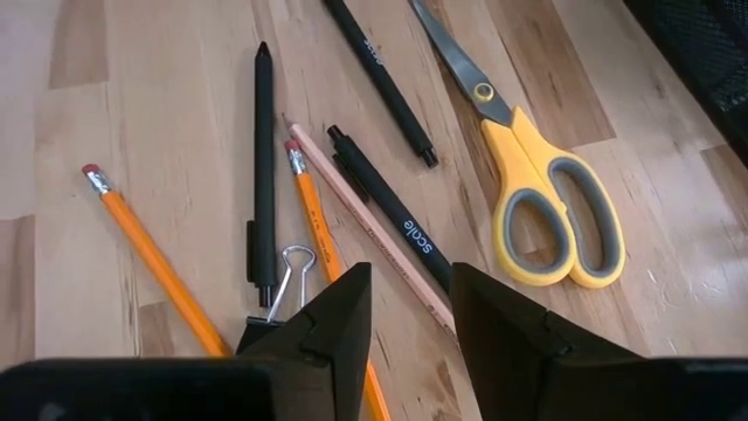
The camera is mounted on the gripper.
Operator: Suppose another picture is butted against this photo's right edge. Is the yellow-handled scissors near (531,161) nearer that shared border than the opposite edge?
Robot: Yes
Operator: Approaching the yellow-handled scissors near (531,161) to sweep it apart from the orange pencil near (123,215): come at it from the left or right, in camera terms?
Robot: Left
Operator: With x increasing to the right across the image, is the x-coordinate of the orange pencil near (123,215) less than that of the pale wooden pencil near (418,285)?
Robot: Yes
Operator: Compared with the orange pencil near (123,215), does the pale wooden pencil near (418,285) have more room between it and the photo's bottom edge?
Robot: No
